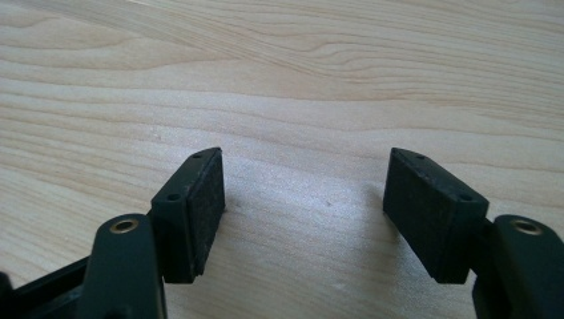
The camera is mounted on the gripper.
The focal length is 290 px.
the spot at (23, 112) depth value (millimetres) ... 130
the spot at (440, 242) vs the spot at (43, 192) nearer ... spot at (440, 242)
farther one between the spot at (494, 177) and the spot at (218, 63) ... spot at (218, 63)
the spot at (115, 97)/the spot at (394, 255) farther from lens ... spot at (115, 97)
